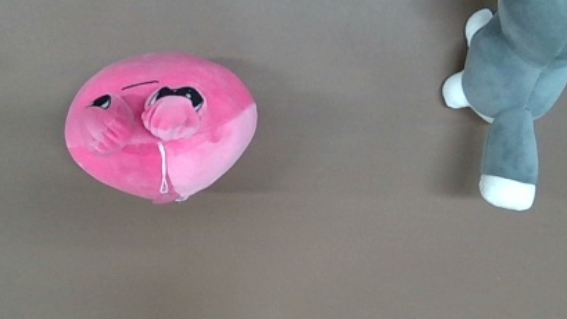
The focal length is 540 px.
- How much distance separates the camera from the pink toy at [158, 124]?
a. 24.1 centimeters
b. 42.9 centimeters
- b.
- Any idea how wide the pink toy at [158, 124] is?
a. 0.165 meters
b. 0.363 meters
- a.
